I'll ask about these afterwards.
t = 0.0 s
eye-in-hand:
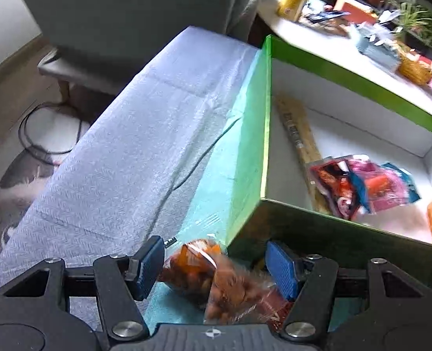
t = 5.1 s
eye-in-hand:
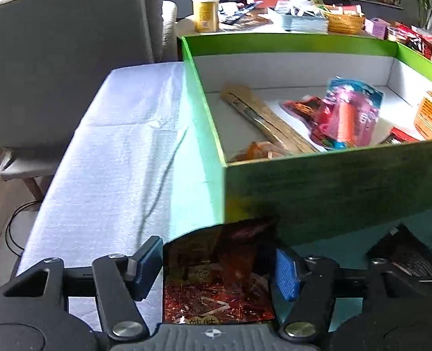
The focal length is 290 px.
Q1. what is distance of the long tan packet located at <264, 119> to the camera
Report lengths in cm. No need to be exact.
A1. It's about 25 cm away.

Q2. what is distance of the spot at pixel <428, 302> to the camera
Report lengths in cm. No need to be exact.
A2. Looks like 6 cm.

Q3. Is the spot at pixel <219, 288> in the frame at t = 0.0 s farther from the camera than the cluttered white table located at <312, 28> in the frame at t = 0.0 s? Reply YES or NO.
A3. NO.

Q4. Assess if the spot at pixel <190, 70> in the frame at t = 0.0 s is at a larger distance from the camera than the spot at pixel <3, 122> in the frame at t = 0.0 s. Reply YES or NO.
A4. NO.

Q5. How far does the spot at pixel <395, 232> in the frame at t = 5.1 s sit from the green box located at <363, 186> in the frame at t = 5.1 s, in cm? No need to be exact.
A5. I'd say 5 cm.

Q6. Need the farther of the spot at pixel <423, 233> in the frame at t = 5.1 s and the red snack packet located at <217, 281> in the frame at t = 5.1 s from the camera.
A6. My answer is the spot at pixel <423, 233> in the frame at t = 5.1 s.

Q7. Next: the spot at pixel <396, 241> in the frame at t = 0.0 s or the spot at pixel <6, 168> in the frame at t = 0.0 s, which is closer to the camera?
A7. The spot at pixel <396, 241> in the frame at t = 0.0 s is in front.

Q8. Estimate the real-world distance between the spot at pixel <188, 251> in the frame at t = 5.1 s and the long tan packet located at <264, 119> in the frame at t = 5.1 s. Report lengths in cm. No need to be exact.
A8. Around 15 cm, point to point.

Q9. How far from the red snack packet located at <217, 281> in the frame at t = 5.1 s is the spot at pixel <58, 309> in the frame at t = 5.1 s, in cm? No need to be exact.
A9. roughly 8 cm

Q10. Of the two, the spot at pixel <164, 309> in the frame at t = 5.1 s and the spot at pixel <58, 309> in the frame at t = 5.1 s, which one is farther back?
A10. The spot at pixel <164, 309> in the frame at t = 5.1 s is the farther one.

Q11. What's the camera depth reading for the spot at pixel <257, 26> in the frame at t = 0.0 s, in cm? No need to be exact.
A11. 81 cm.

